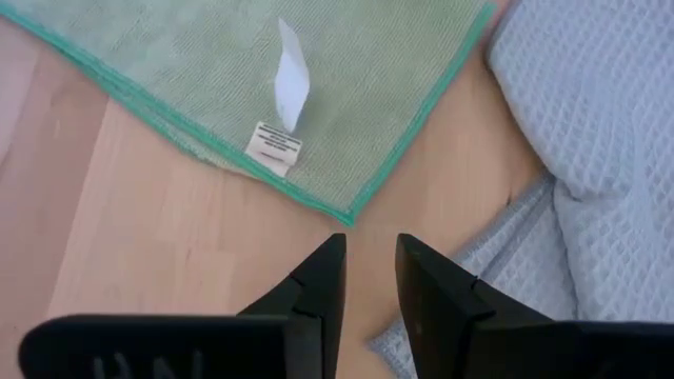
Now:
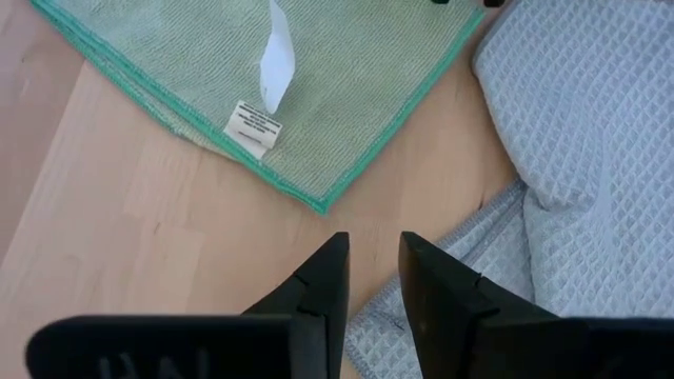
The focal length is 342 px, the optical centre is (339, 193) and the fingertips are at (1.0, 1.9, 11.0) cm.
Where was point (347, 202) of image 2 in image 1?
[372, 211]
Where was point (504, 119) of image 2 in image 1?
[525, 111]
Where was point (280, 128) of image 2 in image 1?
[300, 145]
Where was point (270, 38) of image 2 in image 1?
[282, 56]
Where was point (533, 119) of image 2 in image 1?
[555, 108]
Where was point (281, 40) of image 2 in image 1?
[293, 57]
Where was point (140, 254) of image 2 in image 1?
[176, 278]
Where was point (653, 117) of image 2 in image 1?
out of view
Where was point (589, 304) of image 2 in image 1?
[636, 295]
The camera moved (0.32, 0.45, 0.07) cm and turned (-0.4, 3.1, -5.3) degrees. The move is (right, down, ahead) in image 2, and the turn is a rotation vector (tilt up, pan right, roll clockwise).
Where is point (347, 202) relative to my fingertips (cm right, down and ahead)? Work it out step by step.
Match in image 1: (372, 211)
Lens distortion: small
With the camera's turn undone = (372, 211) rotated by (0.4, -3.1, 5.3) degrees = (352, 211)
Parallax in y = 211 − 202 = 9 px, too small to triangulate
Depth ≈ 18.7 cm
Right of the camera = (x − centre x) × depth / focal length = (347 − 339) × 18.7 / 342 = 0.4 cm
Down from the camera = (y − centre y) × depth / focal length = (202 − 193) × 18.7 / 342 = 0.5 cm
From the fingertips = (right, down, depth) − fingertips = (0.4, 0.5, 18.7) − (1.0, 1.9, 11.0) = (-0.6, -1.4, 7.7) cm
Between the fingers? no
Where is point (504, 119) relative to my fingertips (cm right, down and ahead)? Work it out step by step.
Match in image 1: (525, 111)
Lens distortion: small
With the camera's turn undone = (525, 111) rotated by (0.4, -3.1, 5.3) degrees = (509, 127)
Parallax in y = 127 − 119 = 8 px, too small to triangulate
Depth ≈ 18.9 cm
Right of the camera = (x − centre x) × depth / focal length = (504 − 339) × 18.9 / 342 = 9.1 cm
Down from the camera = (y − centre y) × depth / focal length = (119 − 193) × 18.9 / 342 = -4.1 cm
From the fingertips = (right, down, depth) − fingertips = (9.1, -4.1, 18.9) − (1.0, 1.9, 11.0) = (8.1, -6.0, 7.9) cm
Between the fingers? no
